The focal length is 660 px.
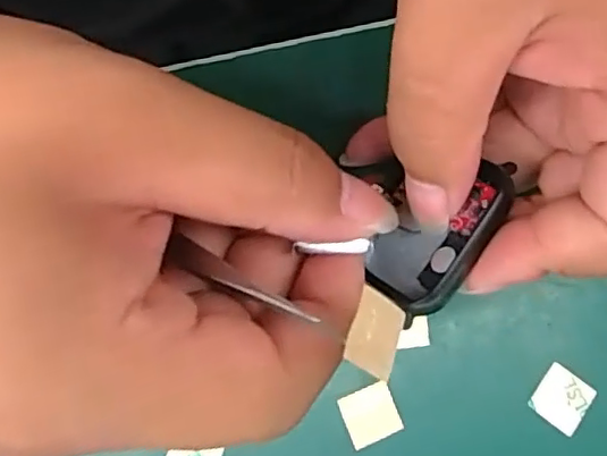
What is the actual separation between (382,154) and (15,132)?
90mm

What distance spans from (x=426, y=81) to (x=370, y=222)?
3.7 cm

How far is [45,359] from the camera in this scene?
123 mm

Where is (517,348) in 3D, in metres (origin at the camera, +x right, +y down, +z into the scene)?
(0.066, 0.036, 0.197)

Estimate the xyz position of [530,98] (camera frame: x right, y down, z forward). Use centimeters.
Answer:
(6.1, -3.5, 16.7)

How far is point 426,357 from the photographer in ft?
0.67

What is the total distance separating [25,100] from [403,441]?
13.9 cm

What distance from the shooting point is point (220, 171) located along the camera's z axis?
14.0 cm

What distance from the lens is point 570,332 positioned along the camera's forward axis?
193mm

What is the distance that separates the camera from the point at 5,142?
0.13m

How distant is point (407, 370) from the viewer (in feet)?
0.67

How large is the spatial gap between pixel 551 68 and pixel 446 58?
2.4 cm

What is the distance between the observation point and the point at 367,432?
206mm

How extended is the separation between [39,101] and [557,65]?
0.336ft

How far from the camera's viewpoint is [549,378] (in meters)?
0.19

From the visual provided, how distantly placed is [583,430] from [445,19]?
0.13 meters

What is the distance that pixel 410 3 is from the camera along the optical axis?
0.464ft

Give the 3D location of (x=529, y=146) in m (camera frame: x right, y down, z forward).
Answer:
(0.063, -0.022, 0.175)
